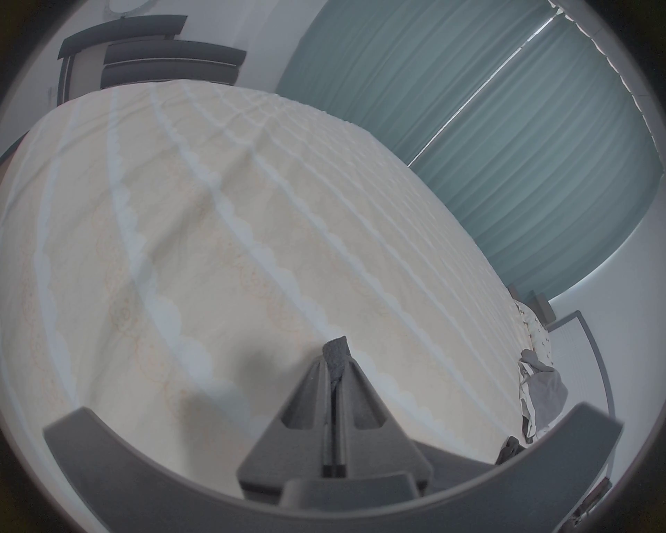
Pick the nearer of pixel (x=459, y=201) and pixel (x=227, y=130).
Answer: In this photo, of pixel (x=459, y=201) and pixel (x=227, y=130), the one closer to the camera is pixel (x=227, y=130).
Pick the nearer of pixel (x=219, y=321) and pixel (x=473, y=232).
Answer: In this photo, of pixel (x=219, y=321) and pixel (x=473, y=232), the one closer to the camera is pixel (x=219, y=321).
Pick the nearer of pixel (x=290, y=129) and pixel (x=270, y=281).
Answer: In this photo, of pixel (x=290, y=129) and pixel (x=270, y=281), the one closer to the camera is pixel (x=270, y=281).
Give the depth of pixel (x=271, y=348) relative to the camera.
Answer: The range from the camera to pixel (x=271, y=348) is 100 mm.
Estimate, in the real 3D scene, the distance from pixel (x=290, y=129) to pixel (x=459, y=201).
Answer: Going straight from pixel (x=290, y=129) to pixel (x=459, y=201) covers 1355 mm.
